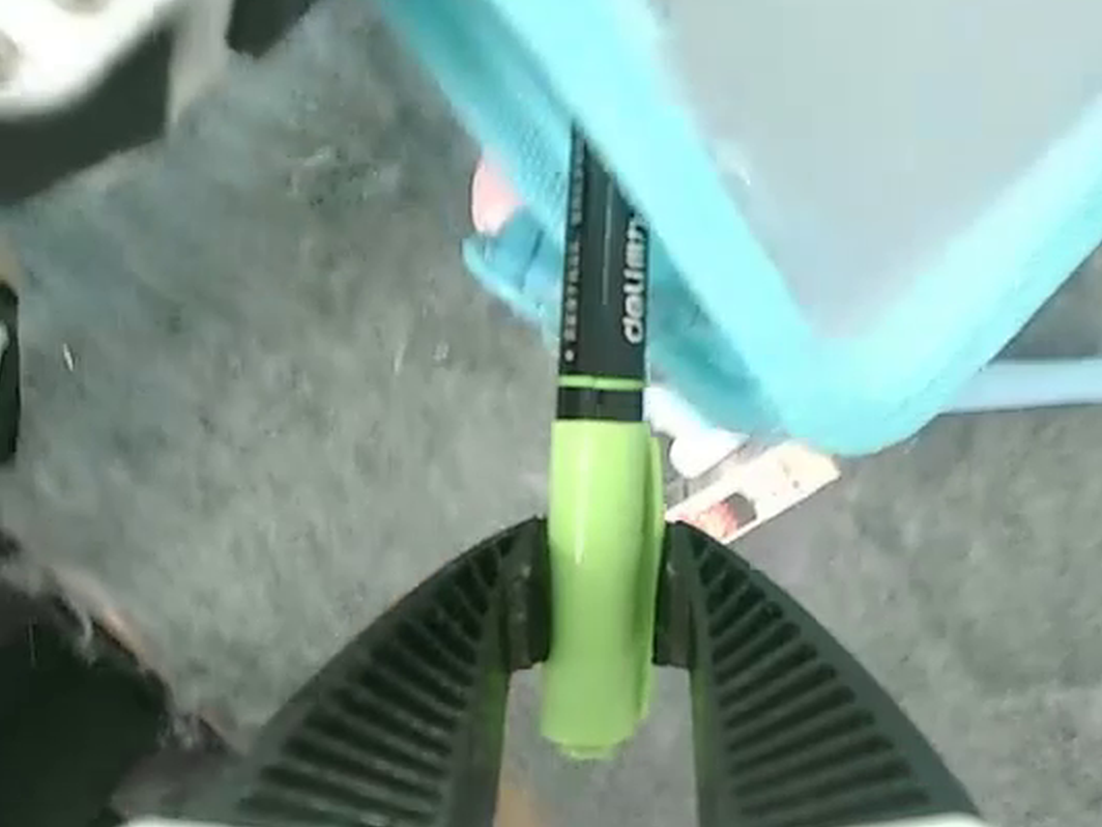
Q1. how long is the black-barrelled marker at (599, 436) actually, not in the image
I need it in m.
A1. About 0.083 meters.

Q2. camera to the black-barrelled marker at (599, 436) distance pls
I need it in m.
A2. About 0.129 meters.

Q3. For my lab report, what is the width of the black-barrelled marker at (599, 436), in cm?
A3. About 1.6 centimeters.

